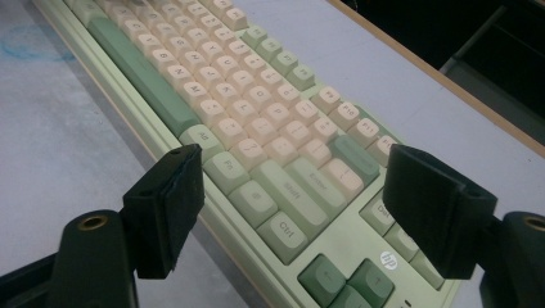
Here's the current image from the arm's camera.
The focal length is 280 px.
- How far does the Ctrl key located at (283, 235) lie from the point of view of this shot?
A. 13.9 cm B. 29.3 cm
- A
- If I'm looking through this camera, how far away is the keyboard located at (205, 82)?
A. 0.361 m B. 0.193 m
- B
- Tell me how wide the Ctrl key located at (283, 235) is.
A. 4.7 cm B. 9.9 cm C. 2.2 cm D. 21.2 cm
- C
